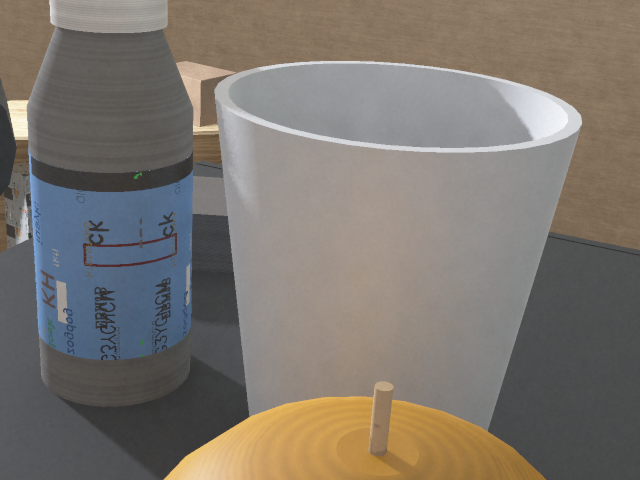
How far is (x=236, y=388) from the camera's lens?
0.282 metres

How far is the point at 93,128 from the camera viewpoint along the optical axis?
0.238 m

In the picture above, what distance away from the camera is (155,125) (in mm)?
244

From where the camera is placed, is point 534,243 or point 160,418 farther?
point 160,418

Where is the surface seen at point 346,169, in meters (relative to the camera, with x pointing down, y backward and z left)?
(-0.013, -0.181, -0.005)

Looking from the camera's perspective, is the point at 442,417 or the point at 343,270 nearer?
the point at 442,417

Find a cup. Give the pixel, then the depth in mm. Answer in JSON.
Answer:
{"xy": [386, 227], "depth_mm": 185}

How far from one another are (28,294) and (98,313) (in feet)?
0.277

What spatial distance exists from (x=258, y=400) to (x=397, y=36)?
12.632 ft

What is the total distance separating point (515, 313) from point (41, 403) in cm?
13.7

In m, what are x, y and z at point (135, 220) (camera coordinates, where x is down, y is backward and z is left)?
(-0.005, -0.250, 0.048)

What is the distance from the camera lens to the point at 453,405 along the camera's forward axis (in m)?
0.212

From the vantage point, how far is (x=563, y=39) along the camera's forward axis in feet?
12.007

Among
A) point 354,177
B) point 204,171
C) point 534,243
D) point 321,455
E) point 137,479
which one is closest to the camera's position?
point 321,455

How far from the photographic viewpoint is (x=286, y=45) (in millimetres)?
4204

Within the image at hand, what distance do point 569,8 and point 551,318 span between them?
11.503 ft

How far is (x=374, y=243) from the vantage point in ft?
0.615

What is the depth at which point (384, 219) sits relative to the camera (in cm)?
18.5
